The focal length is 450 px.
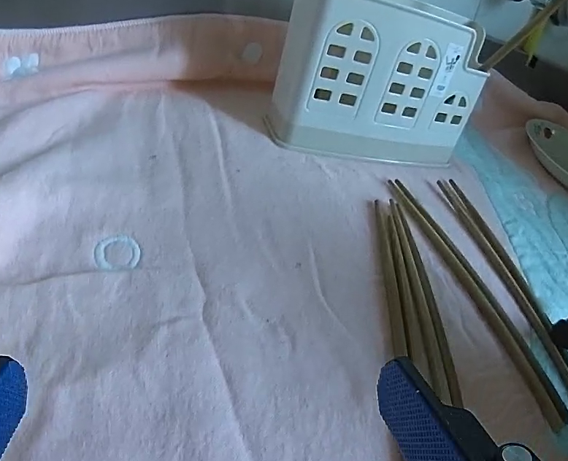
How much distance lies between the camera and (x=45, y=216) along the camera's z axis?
0.239 m

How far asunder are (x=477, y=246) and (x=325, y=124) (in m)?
0.160

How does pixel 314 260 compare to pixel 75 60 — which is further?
pixel 75 60

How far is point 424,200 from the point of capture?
37.3 cm

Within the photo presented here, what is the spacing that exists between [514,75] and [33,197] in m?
0.638

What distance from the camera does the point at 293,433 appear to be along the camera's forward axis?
188 millimetres

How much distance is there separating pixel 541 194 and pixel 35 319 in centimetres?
52.1

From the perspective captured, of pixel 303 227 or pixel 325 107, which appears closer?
pixel 303 227

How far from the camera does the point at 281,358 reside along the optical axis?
0.711 ft

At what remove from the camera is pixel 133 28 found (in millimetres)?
376

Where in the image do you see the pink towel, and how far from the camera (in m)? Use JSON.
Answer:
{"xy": [124, 348], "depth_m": 0.194}

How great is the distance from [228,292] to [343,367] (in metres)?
0.073

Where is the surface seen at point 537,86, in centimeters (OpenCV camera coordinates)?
(41.3, -22.3, 60.9)

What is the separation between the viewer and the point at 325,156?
380 millimetres

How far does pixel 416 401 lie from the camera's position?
0.094 metres

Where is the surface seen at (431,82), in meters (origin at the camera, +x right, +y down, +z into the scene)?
(0.130, -0.125, 0.359)

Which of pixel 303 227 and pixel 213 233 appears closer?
pixel 213 233

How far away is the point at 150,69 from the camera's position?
1.253 feet
